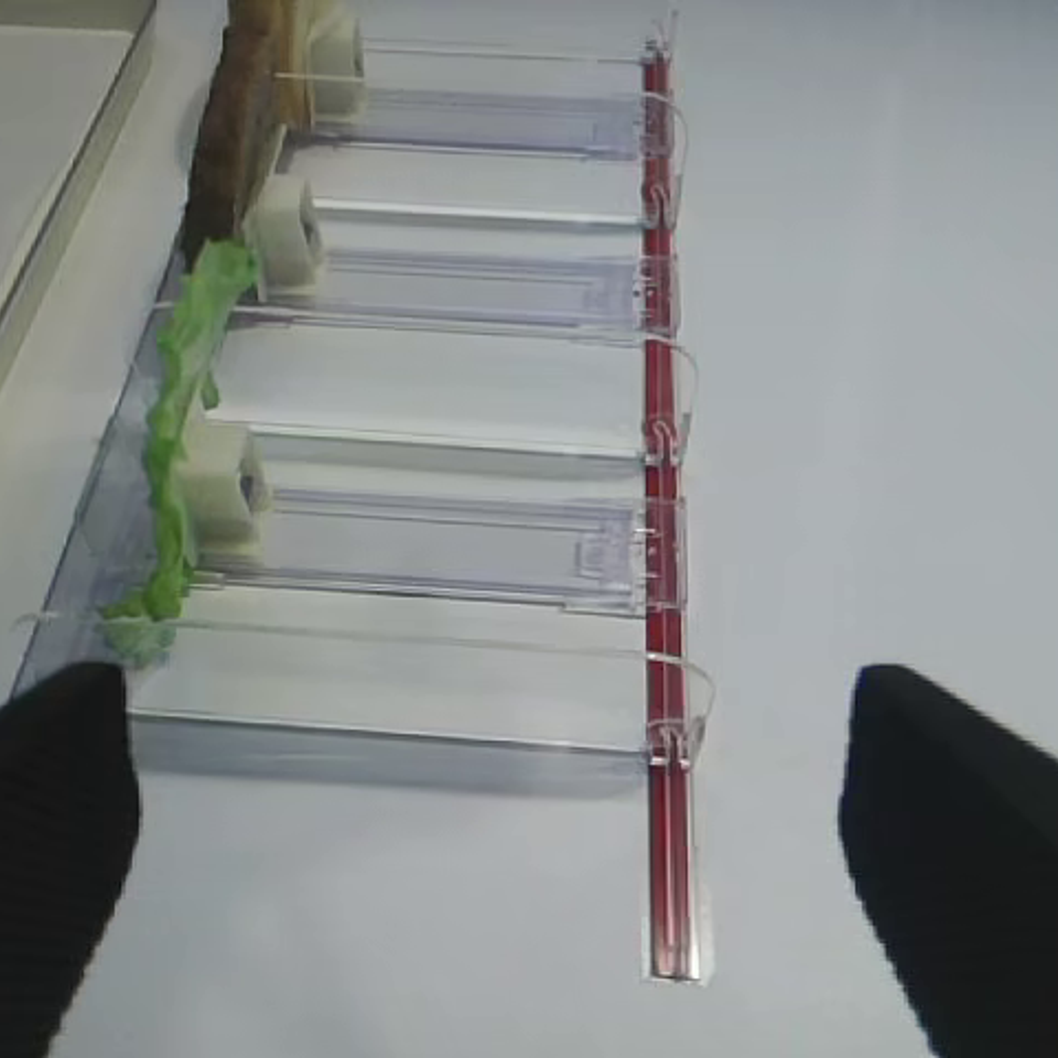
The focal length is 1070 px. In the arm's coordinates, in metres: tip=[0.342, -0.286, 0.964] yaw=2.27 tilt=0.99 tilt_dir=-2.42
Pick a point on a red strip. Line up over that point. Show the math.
Red strip: pixel (664, 439)
Where the gripper would land: (520, 998)
Error right in the picture ~ 0.052 m
Error up in the picture ~ 0.173 m
Picture right, in the arm's axes = (cos(yaw), sin(yaw)) = (cos(2.27), sin(2.27)) = (-0.644, 0.765)
Picture up, in the arm's axes = (-sin(yaw), cos(yaw)) = (-0.765, -0.644)
Move = error right * picture right + error up * picture up = 0.052 * (-0.644, 0.765) + 0.173 * (-0.765, -0.644) = (-0.166, -0.072) m
Goal = tip + move = (0.342, -0.286) + (-0.166, -0.072) = (0.176, -0.358) m
Length of the move = sqrt((-0.166)**2 + (-0.072)**2) = 0.181 m
Already lined up (within 0.02 m)? 0.181 >= 0.02, so no
